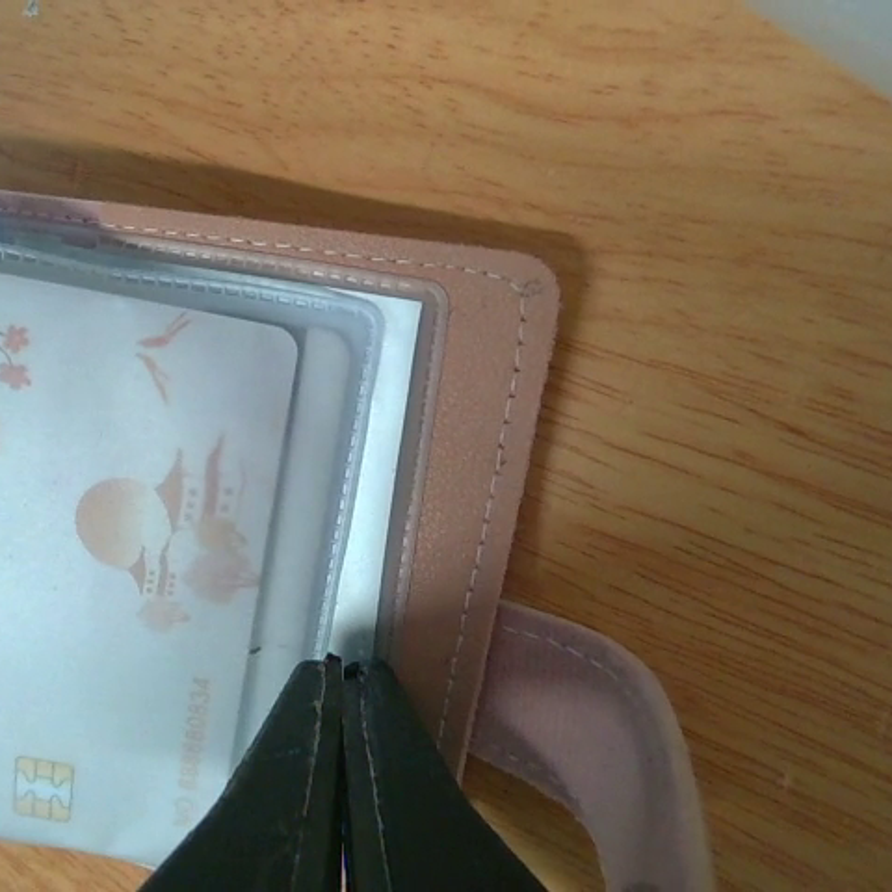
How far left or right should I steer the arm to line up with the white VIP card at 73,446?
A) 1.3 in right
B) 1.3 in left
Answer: B) 1.3 in left
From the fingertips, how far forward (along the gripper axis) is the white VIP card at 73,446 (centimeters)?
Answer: 1.1 cm
